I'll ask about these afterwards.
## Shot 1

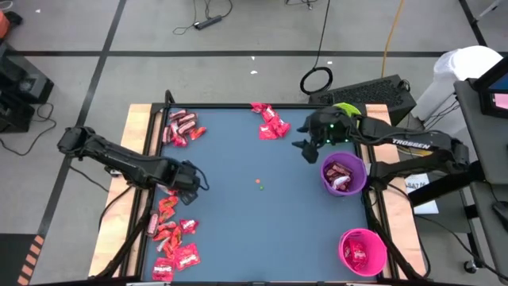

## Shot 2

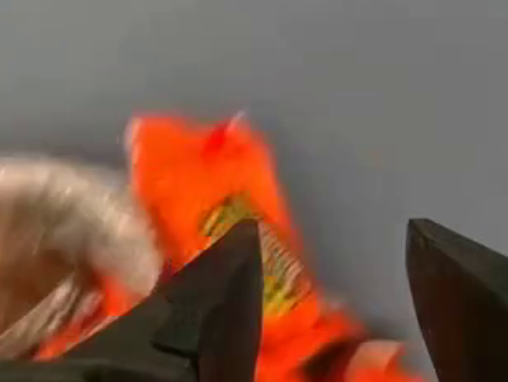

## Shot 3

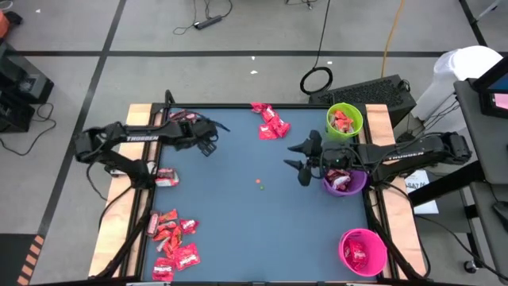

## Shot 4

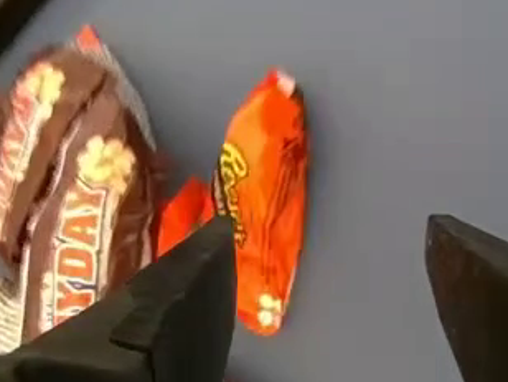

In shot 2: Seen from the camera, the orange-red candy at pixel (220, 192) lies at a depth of 5.1 inches.
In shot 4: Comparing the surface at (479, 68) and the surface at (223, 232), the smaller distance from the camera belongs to the surface at (223, 232).
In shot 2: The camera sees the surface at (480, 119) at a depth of 5.2 inches.
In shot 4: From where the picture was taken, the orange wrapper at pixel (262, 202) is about 6.2 inches away.
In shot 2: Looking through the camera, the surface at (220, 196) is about 5.1 inches away.
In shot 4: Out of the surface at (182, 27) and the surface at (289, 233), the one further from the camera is the surface at (182, 27).
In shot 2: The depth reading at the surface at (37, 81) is 5.7 inches.
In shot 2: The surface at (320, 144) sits 5.5 inches from the camera.
